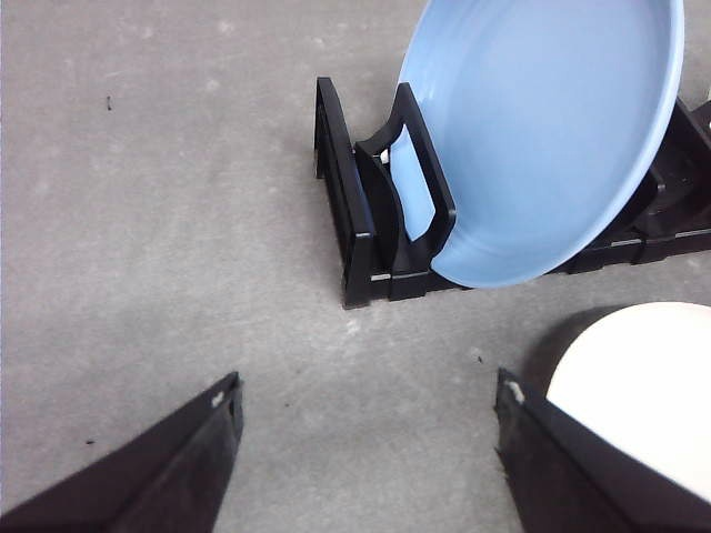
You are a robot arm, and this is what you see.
- What distance is the spot at pixel (63, 143) from the camera at? (in centimetres)
- Roughly 36.2 centimeters.
- Given the spot at pixel (33, 21) and the spot at pixel (596, 383), return the one farther from the camera.
- Looks like the spot at pixel (33, 21).
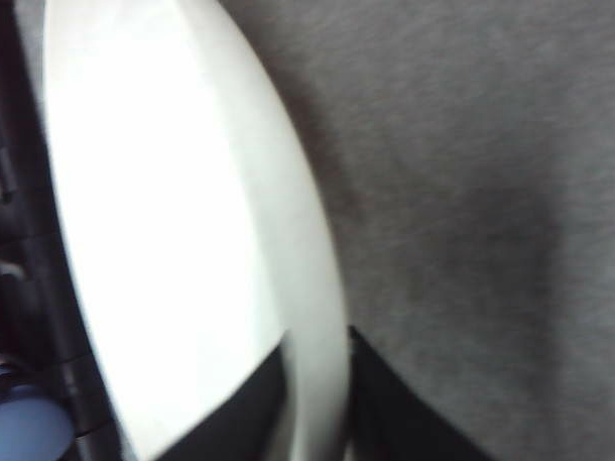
- What distance is the spot at pixel (444, 244) from the camera at? (in centimetres)
- Roughly 13.6 centimeters.
- Given the spot at pixel (384, 79) and the spot at pixel (238, 451), return the one farther from the camera.
- Looks like the spot at pixel (384, 79).
